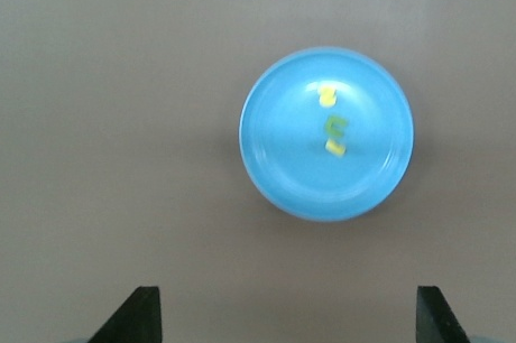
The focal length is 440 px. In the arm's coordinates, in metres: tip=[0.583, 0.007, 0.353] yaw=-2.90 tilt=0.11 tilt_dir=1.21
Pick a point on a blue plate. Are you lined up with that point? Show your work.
Blue plate: pixel (328, 123)
Going straight down, the gripper lands at: (327, 131)
Error right in the image ≈ 0.001 m
Error up in the image ≈ 0.010 m
Image right, in the arm's axes = (cos(yaw), sin(yaw)) = (cos(-2.90), sin(-2.90)) = (-0.971, -0.239)
Image up, in the arm's axes = (-sin(yaw), cos(yaw)) = (0.239, -0.971)
Move = error right × image right + error up × image up = 0.001 × (-0.971, -0.239) + 0.010 × (0.239, -0.971) = (0.001, -0.010) m
New position = tip + move = (0.583, 0.007) + (0.001, -0.010) = (0.584, -0.003) m
Distance to move = √(0.001² + (-0.010)²) = 0.010 m
Lined up (within 0.02 m)? 0.010 < 0.02, so yes
